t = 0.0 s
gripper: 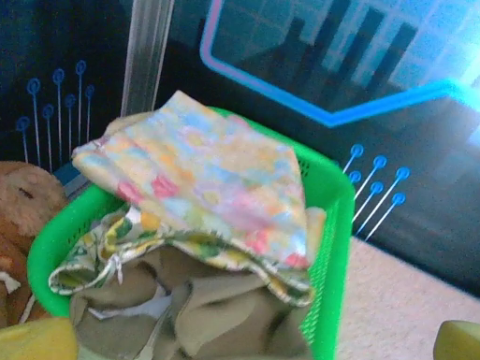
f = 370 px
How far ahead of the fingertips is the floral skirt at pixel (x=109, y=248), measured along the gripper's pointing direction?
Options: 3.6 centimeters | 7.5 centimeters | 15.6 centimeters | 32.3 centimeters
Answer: 15.6 centimeters
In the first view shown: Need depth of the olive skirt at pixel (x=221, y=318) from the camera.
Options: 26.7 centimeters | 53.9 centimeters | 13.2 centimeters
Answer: 26.7 centimeters
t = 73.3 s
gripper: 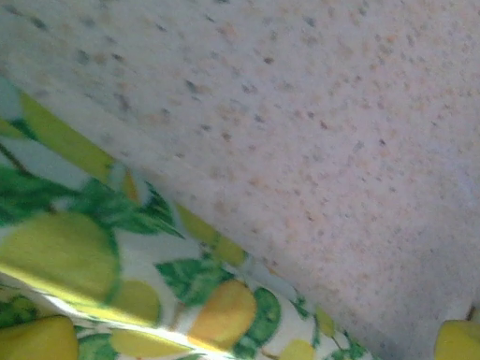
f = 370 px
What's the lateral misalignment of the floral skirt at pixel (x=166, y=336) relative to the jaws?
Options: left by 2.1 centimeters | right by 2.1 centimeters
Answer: left by 2.1 centimeters
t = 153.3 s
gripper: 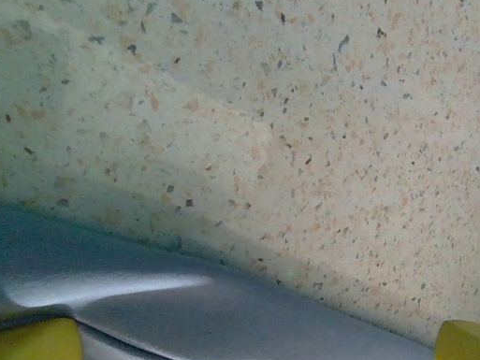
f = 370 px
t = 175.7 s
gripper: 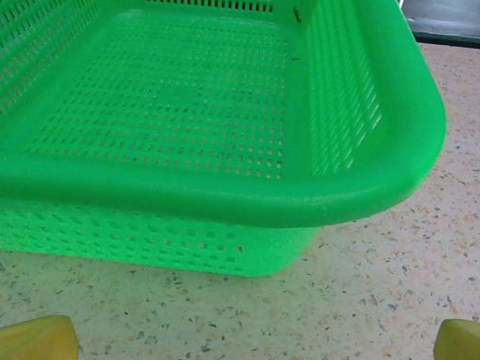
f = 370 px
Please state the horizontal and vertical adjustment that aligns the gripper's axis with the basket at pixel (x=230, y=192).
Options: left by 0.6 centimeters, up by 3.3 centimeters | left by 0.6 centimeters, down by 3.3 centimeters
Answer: left by 0.6 centimeters, up by 3.3 centimeters
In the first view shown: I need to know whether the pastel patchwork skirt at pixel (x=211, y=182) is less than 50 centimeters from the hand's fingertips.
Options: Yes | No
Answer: Yes
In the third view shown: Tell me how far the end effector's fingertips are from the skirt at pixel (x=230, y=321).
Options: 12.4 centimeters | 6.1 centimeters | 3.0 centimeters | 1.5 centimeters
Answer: 3.0 centimeters
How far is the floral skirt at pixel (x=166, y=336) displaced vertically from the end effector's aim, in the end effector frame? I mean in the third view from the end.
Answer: up by 0.4 centimeters
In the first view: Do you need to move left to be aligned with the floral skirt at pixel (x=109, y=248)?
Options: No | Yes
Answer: Yes
